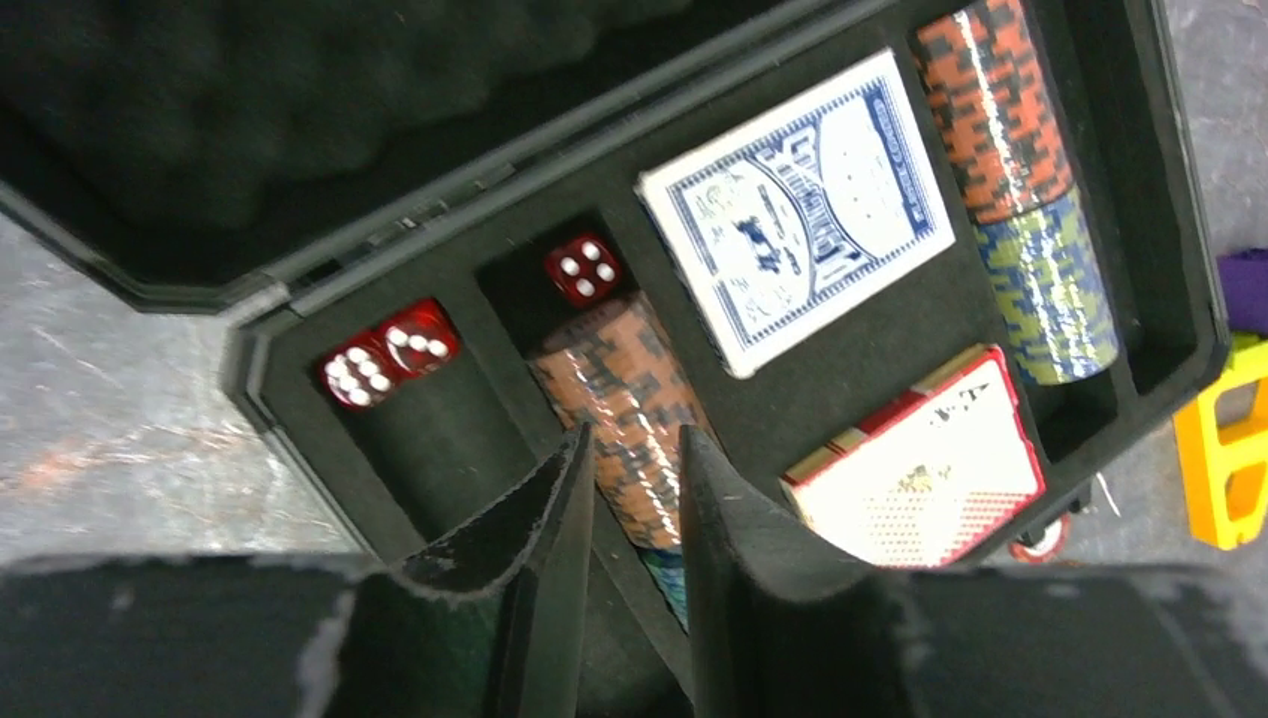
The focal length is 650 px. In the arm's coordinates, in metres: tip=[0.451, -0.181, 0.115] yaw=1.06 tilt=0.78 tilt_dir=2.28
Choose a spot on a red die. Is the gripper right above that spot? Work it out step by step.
Red die: pixel (583, 268)
Where the gripper would land: (601, 412)
Error right in the picture ≈ 0.000 m
Error up in the picture ≈ 0.039 m
Picture right, in the arm's axes = (cos(yaw), sin(yaw)) = (cos(1.06), sin(1.06)) = (0.489, 0.872)
Picture up, in the arm's axes = (-sin(yaw), cos(yaw)) = (-0.872, 0.489)
Move = error right × picture right + error up × picture up = 0.000 × (0.489, 0.872) + 0.039 × (-0.872, 0.489) = (-0.034, 0.019) m
Target = tip + move = (0.451, -0.181) + (-0.034, 0.019) = (0.417, -0.162) m
Distance to move = √((-0.034)² + 0.019²) = 0.039 m
Lined up (within 0.02 m)? 0.039 ≥ 0.02, so no
